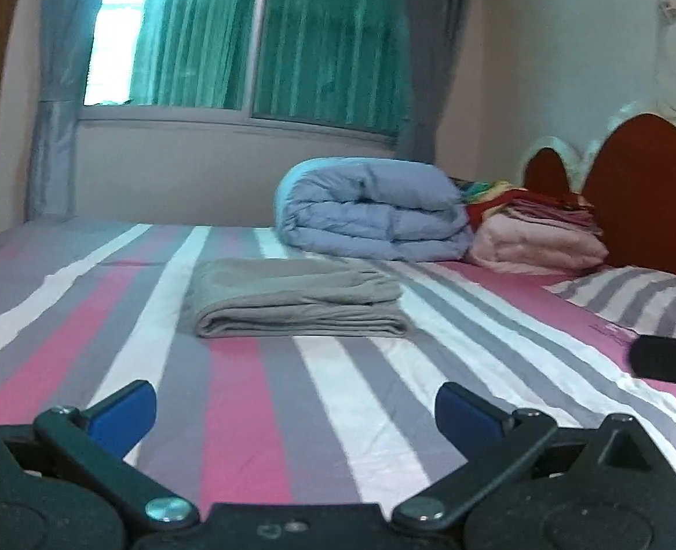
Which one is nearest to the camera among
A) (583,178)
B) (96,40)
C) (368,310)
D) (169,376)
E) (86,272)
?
(169,376)

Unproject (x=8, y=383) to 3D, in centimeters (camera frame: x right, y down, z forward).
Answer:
(-28.8, 9.6, 28.9)

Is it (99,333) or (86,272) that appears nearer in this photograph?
(99,333)

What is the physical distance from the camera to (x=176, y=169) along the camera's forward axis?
5.647 ft

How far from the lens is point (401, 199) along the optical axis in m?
1.114

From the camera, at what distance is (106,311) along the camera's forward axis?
0.501 m

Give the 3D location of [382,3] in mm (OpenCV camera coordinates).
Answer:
(258, -1407, 1916)

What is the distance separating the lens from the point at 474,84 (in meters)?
2.043

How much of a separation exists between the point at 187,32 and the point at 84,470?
2.089 m

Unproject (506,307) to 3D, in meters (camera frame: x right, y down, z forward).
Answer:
(0.314, 0.059, 0.758)

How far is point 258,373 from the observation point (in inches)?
15.77

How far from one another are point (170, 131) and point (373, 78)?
1021mm

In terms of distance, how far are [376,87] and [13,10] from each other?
1.846 meters

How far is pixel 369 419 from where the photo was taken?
34.3 centimetres

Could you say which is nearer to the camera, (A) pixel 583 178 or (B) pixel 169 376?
(B) pixel 169 376

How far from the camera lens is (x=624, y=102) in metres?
1.170

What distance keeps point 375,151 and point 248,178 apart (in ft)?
2.051

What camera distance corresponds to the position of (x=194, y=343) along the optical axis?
1.471 feet

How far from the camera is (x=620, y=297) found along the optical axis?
32.33 inches

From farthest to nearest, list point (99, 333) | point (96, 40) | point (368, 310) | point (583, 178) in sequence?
1. point (96, 40)
2. point (583, 178)
3. point (368, 310)
4. point (99, 333)

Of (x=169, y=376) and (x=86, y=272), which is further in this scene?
(x=86, y=272)

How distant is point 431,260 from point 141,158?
1289 millimetres

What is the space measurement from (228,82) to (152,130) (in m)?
0.420
